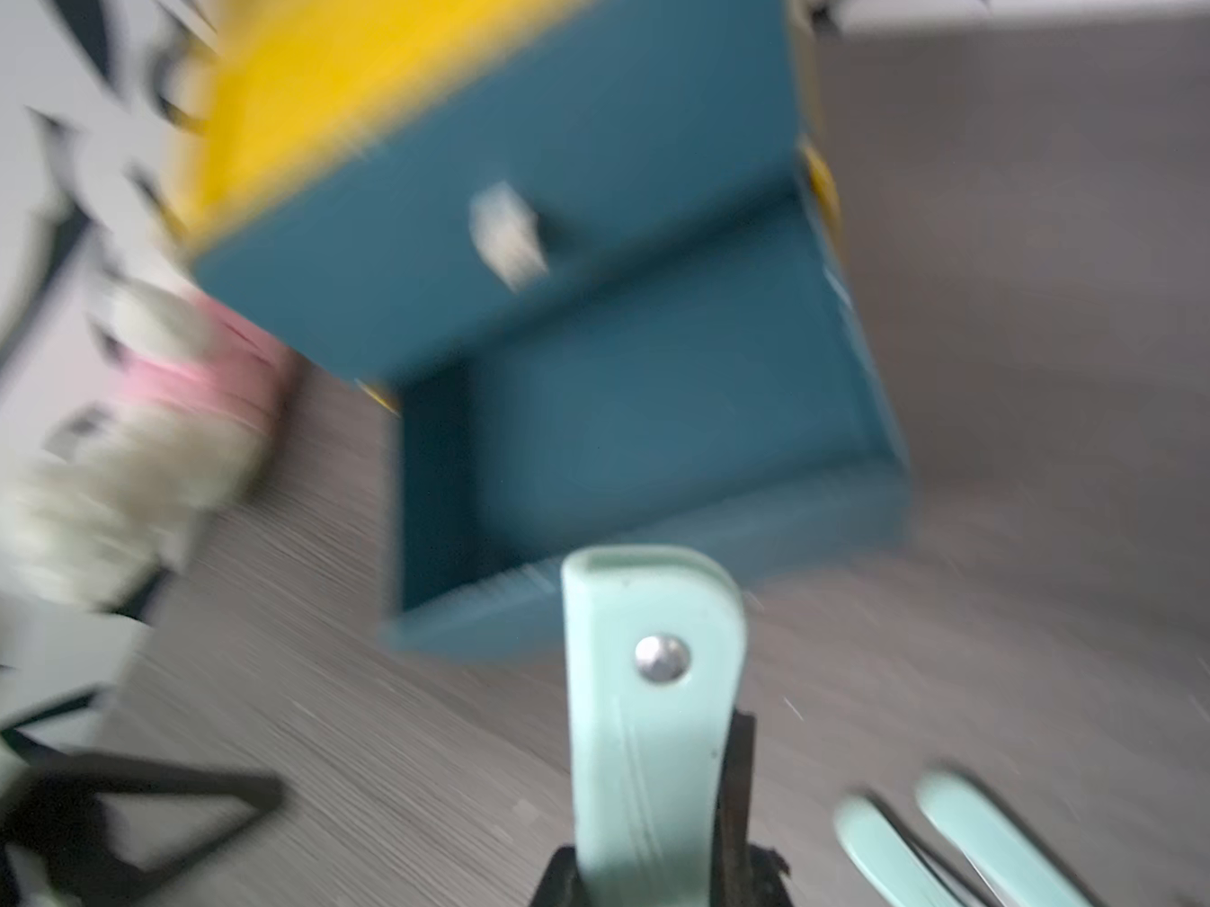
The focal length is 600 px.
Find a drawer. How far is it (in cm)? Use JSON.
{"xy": [631, 114], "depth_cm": 15.9}
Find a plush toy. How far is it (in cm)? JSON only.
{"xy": [86, 519], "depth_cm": 35.3}
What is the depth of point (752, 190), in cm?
18.6
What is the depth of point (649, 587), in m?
0.072
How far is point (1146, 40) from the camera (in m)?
0.332
